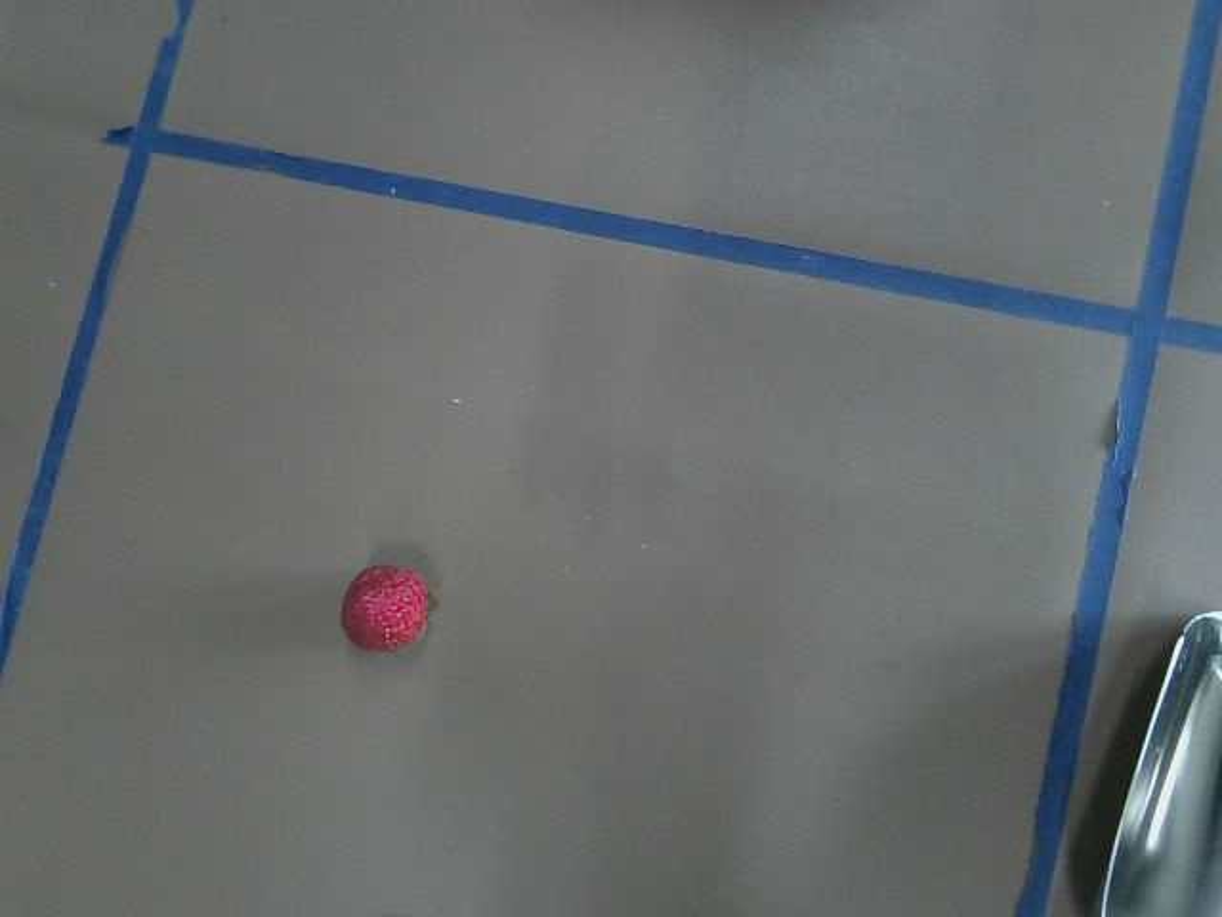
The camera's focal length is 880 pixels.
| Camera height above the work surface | 328mm |
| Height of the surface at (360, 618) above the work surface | 28mm |
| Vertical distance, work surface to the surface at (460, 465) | 0mm |
